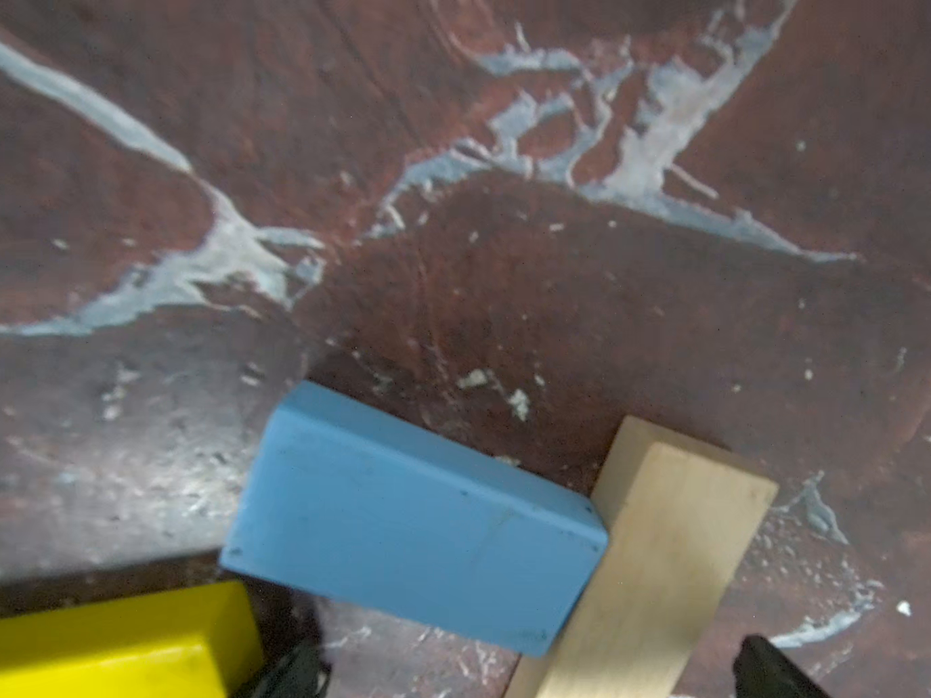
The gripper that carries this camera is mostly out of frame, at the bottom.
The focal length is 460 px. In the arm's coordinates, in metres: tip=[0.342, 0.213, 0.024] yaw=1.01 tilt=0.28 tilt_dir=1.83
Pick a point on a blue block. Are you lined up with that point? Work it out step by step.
Blue block: pixel (388, 520)
Where the gripper would land: (528, 659)
Error right in the image ≈ -0.025 m
Error up in the image ≈ 0.035 m
Image right, in the arm's axes = (cos(yaw), sin(yaw)) = (cos(1.01), sin(1.01)) = (0.532, 0.847)
Image up, in the arm's axes = (-sin(yaw), cos(yaw)) = (-0.847, 0.532)
Move = error right × image right + error up × image up = -0.025 × (0.532, 0.847) + 0.035 × (-0.847, 0.532) = (-0.043, -0.003) m
Target = tip + move = (0.342, 0.213) + (-0.043, -0.003) = (0.299, 0.210) m
Distance to move = √((-0.043)² + (-0.003)²) = 0.043 m
Lined up (within 0.02 m)? 0.043 ≥ 0.02, so no
